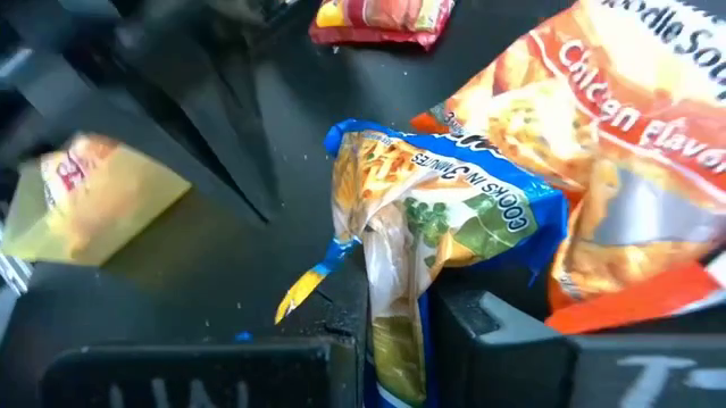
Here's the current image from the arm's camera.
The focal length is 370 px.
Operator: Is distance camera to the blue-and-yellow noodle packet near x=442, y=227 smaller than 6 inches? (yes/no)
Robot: Yes.
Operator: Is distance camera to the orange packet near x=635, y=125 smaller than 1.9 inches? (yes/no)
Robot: No.
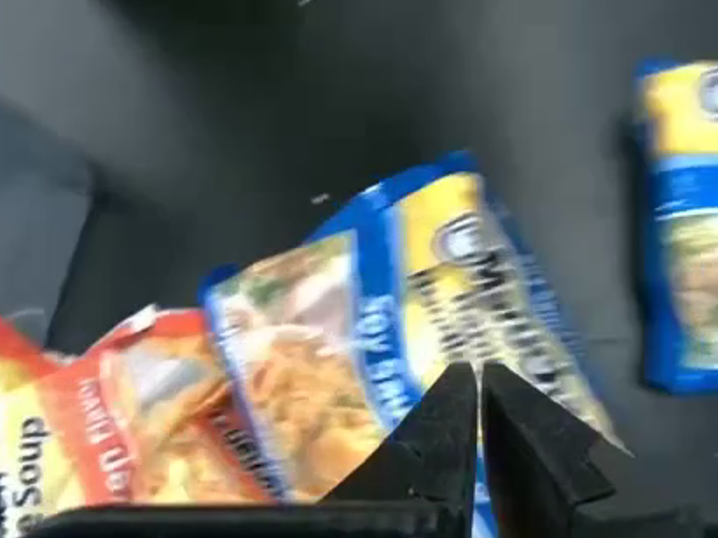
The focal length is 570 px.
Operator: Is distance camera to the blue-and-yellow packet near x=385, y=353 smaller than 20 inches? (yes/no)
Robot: Yes.
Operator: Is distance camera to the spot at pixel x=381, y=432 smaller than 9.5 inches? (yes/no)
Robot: Yes.
